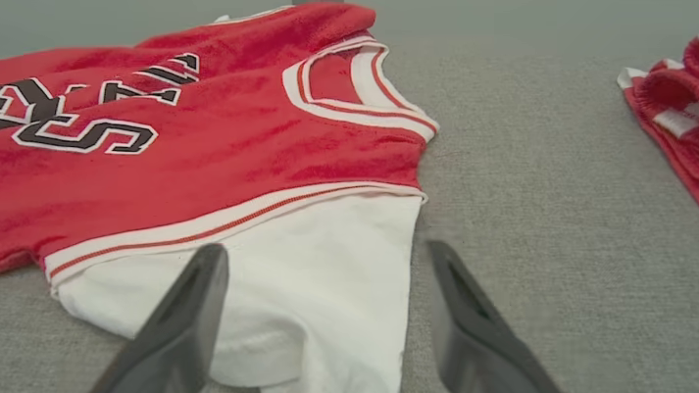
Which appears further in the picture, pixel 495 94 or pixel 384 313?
pixel 495 94

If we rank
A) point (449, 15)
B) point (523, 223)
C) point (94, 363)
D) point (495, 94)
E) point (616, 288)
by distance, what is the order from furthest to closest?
point (449, 15), point (495, 94), point (523, 223), point (616, 288), point (94, 363)

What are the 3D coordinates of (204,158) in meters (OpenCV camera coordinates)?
(-0.078, -0.020, 0.254)

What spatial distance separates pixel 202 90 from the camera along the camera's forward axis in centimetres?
29.3

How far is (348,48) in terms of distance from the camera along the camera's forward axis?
37.1 cm

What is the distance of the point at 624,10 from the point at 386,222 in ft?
2.233

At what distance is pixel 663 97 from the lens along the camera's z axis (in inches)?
11.27

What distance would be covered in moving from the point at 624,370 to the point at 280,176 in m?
0.162

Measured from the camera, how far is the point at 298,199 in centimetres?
21.6

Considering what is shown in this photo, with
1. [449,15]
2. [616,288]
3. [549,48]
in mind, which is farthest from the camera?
[449,15]

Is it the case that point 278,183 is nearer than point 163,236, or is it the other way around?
point 163,236

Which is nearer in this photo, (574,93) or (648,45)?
(574,93)

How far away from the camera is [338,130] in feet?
0.869

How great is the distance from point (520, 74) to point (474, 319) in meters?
0.299

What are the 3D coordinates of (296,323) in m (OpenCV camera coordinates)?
(-0.017, 0.041, 0.153)

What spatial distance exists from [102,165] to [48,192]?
34 mm

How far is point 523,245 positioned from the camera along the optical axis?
21.7cm

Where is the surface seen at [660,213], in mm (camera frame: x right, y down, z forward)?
(142, 8, 234)

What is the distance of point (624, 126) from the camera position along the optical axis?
0.960 ft

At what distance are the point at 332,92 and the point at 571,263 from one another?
0.172 m

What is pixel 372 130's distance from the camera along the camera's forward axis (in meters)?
0.260

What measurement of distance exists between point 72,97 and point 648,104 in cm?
33.3

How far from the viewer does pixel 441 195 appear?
0.240m
